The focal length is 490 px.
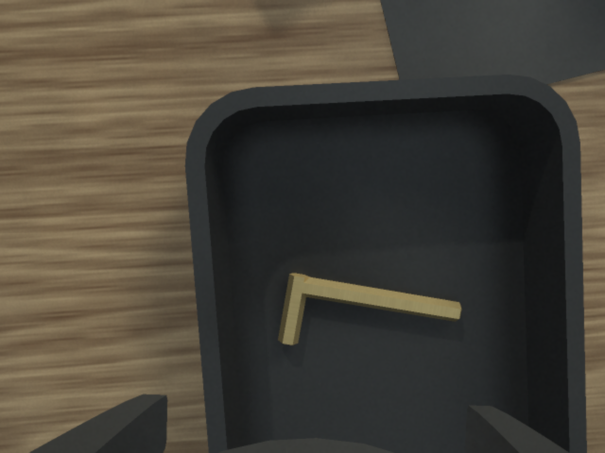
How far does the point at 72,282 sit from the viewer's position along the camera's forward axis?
0.688 ft

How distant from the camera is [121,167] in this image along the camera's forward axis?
206mm

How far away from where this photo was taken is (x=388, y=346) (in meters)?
0.206

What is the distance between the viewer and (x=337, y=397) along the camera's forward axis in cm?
20.8

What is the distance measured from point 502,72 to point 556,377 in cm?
12.5

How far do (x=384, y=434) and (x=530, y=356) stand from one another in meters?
0.071

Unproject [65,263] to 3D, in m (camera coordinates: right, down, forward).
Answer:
(-0.098, 0.015, 0.209)

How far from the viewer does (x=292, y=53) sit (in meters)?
0.201

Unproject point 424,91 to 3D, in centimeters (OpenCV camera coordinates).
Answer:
(4.2, -4.6, 16.5)

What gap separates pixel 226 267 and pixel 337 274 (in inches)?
1.80

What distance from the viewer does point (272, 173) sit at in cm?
20.1

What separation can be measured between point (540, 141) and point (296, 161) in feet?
0.312

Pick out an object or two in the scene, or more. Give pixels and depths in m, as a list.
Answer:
- hex key (356, 297): 0.197 m
- tray (394, 223): 0.202 m

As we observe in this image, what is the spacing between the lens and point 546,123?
0.171 metres

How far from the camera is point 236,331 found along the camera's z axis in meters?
0.206
